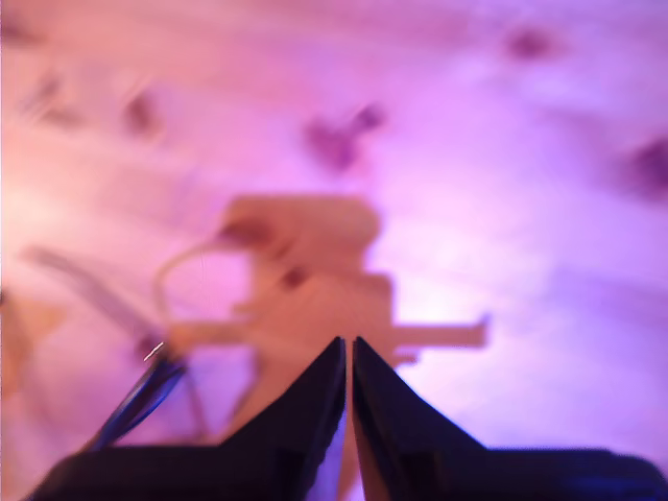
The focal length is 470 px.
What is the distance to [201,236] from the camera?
30.5cm

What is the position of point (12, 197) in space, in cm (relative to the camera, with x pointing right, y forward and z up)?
(-22.0, 31.7, 3.7)

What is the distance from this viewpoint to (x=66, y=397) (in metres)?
0.30

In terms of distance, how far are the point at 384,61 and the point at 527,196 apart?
0.12 m

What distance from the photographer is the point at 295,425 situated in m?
0.09

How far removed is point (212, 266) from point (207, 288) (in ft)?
0.05

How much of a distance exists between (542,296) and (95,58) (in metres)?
0.33

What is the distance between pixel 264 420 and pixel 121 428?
260 mm

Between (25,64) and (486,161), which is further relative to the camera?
(25,64)

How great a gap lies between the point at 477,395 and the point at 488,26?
227 millimetres

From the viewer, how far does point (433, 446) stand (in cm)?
7.8

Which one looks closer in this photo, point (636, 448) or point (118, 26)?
point (636, 448)

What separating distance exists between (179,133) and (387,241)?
0.15 m

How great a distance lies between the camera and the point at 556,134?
0.952ft

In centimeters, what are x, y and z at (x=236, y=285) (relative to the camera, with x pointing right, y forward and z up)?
(-6.7, 30.1, -2.1)

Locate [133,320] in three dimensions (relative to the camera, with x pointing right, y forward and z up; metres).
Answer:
(-0.134, 0.305, -0.044)

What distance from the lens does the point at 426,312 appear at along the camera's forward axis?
0.954 ft

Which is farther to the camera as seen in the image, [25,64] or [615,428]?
[25,64]

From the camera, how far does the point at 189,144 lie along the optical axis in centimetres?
30.9

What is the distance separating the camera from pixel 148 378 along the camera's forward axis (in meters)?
0.30

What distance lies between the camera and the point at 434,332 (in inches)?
11.40
